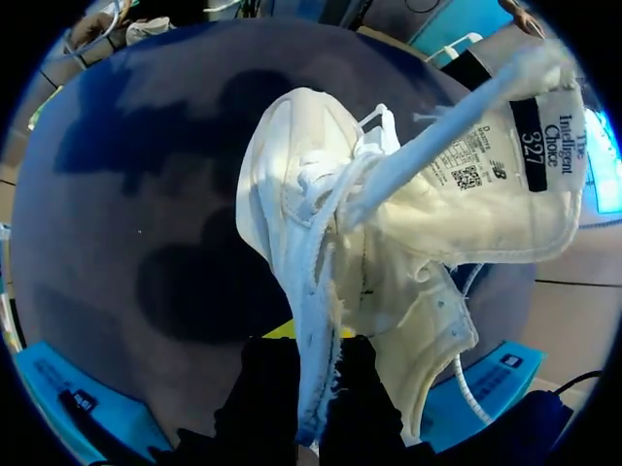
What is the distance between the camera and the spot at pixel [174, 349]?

0.166m.

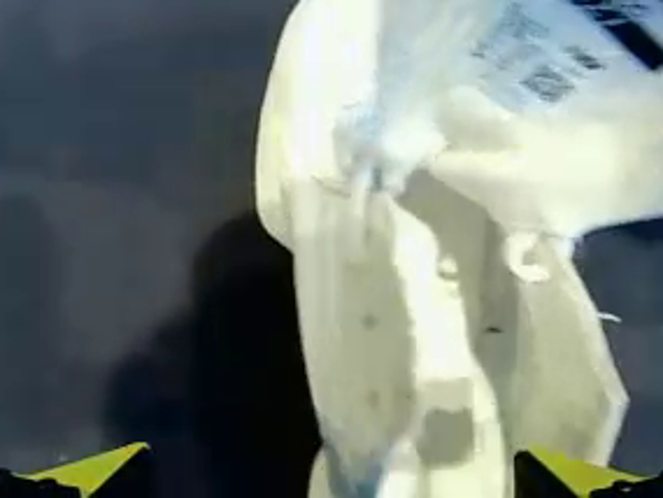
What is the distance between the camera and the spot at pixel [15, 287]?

0.195m.

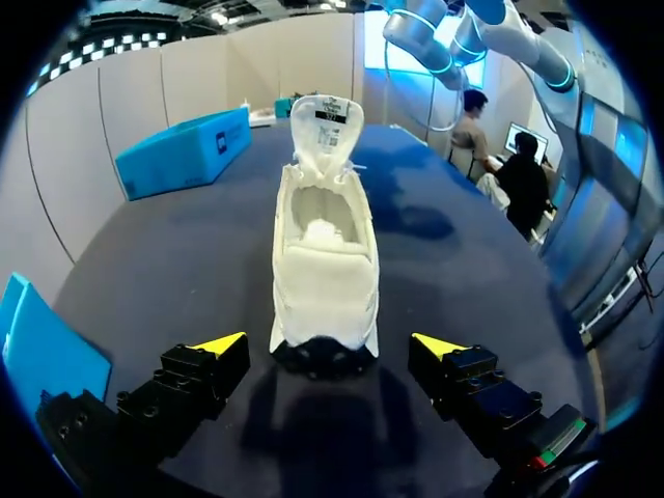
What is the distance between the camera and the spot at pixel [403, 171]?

0.474m.

